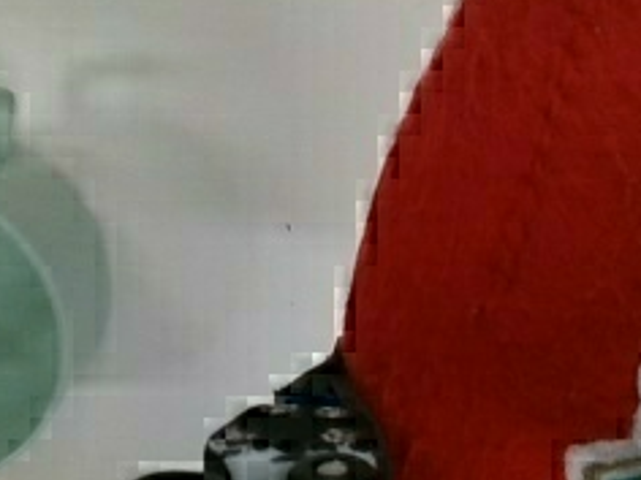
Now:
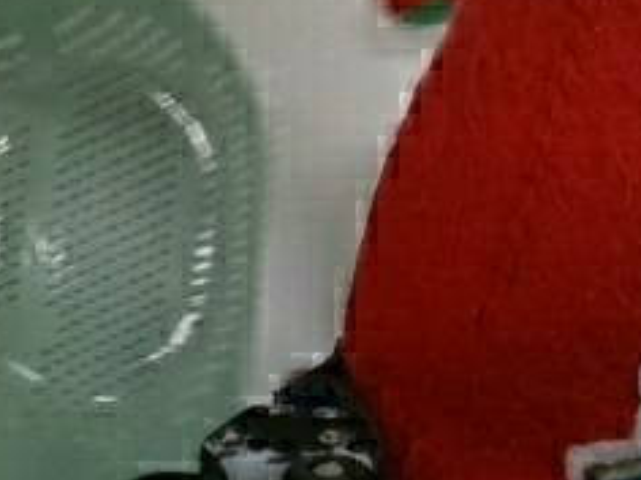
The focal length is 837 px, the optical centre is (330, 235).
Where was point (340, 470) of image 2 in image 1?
on the gripper
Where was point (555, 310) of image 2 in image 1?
moved
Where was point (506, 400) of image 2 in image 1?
moved
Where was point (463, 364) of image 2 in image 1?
moved
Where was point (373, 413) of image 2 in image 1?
on the gripper
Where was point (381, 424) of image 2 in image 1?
on the gripper
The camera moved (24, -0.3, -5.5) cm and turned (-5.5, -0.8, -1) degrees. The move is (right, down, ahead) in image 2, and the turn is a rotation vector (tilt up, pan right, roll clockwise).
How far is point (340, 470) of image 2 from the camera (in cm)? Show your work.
Same point in image 1: it moves with the camera, so can't triangulate
Depth by eye ≈ 11.0 cm
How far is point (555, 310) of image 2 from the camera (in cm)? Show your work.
Same point in image 1: it moved, so can't triangulate
Depth by eye ≈ 13.0 cm
